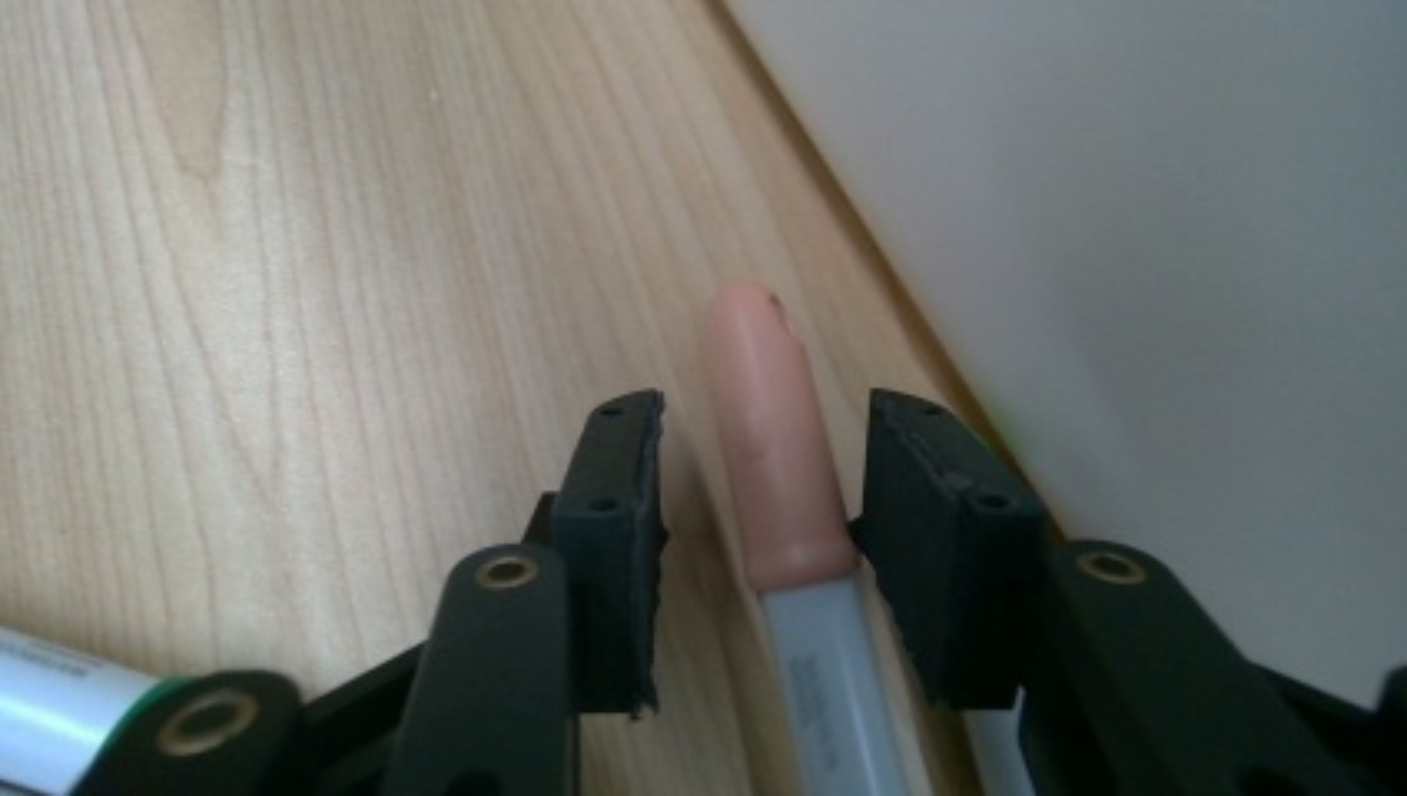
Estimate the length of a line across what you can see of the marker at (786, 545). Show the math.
Physical size ≈ 1.3 cm
Endpoints: (745, 556), (845, 531)
Apparent size = √((845 − 745)² + (556 − 531)²) = 103 px
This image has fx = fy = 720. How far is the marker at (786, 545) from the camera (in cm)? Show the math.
Depth = focal length × physical size ÷ apparent size = 720 × 1.3 ÷ 103 = 9.1 cm
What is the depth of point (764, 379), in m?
0.10
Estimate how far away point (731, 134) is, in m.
0.13
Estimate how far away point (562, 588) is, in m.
0.07
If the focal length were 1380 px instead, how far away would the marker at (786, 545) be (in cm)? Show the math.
Depth = focal length × physical size ÷ apparent size = 1380 × 1.3 ÷ 103 = 17.4 cm
